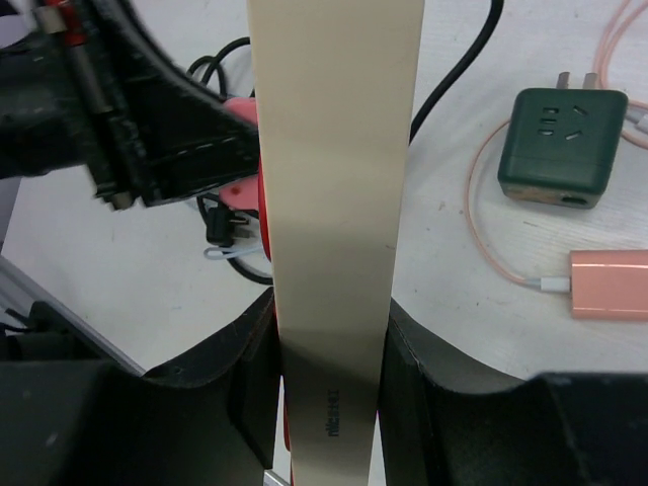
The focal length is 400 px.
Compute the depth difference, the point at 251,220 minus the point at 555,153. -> 16.7 cm
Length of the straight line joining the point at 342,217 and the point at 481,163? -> 24.4 cm
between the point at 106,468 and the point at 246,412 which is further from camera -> the point at 246,412
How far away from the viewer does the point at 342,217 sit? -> 8.1 cm
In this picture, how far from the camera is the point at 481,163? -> 29.3 cm
